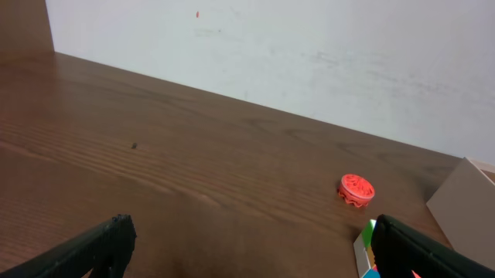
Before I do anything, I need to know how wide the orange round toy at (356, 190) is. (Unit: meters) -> Around 0.048 meters
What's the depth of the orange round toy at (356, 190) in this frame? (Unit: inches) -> Around 14.8 inches
